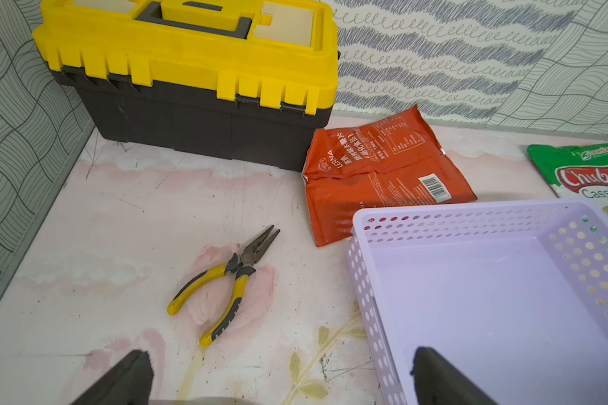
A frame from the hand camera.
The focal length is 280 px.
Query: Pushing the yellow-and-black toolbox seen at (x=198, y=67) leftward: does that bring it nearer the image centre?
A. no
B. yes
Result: A.
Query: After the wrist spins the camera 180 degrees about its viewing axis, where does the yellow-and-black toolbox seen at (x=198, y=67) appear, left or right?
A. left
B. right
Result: B.
